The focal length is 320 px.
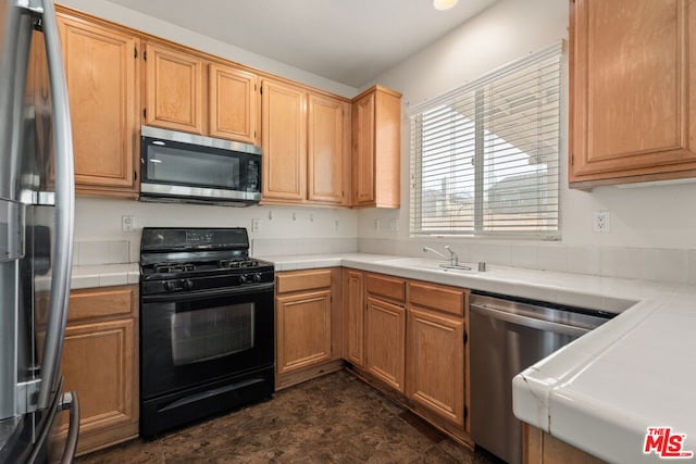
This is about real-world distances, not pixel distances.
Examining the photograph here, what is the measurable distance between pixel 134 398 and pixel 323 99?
2.63m

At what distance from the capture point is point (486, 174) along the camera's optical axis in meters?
2.31

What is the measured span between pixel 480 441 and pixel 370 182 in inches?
80.0

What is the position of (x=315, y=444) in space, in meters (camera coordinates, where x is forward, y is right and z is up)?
(1.78, -0.18, -1.18)

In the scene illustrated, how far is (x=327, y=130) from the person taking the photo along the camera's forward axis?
2.98 metres

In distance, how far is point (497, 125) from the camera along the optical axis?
7.39ft

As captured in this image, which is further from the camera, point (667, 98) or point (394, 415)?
point (394, 415)

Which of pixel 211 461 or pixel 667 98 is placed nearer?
pixel 667 98

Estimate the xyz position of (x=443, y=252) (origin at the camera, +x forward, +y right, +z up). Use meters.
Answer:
(2.58, 0.77, -0.17)

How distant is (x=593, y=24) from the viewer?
1.46 meters

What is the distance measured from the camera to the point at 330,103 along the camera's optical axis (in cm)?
299

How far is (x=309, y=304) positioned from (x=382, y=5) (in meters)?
2.22

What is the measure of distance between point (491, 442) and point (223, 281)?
1729 mm

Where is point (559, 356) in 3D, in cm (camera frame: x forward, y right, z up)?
(60, 40, -24)

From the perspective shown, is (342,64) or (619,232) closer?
(619,232)

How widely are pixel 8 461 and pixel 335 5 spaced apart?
8.69 feet

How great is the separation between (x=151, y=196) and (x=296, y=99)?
1415 mm

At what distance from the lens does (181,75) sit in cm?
222

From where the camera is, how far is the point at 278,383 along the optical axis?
7.72 ft

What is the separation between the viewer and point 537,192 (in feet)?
6.63

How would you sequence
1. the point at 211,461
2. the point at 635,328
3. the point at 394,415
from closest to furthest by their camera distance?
the point at 635,328
the point at 211,461
the point at 394,415

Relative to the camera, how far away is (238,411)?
2.09 meters

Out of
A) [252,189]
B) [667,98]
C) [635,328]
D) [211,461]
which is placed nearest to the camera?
[635,328]
